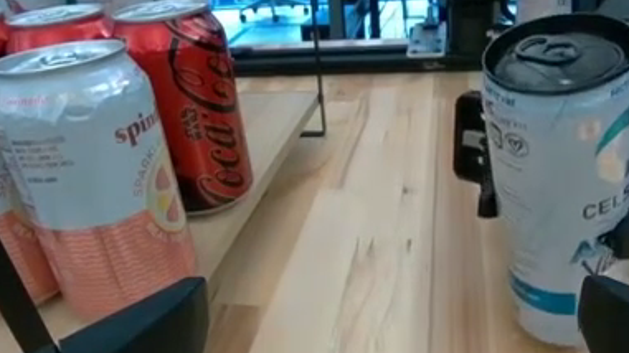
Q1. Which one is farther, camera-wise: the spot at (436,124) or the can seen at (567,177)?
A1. the spot at (436,124)

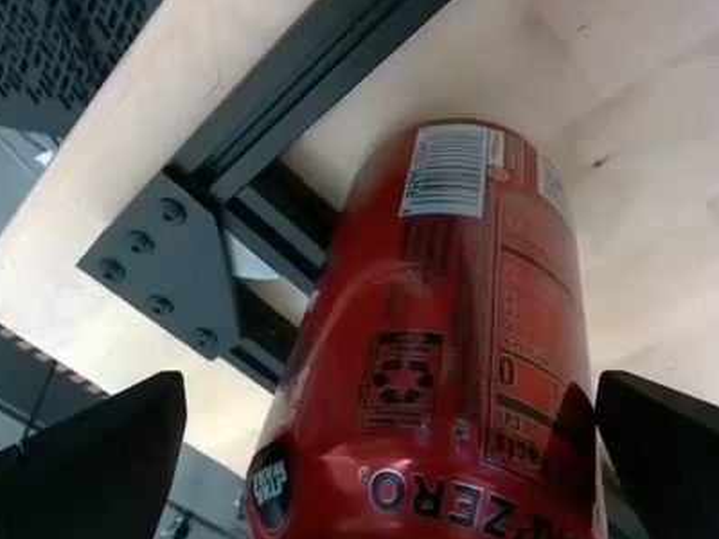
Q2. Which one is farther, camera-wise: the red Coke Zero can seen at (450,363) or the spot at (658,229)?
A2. the spot at (658,229)

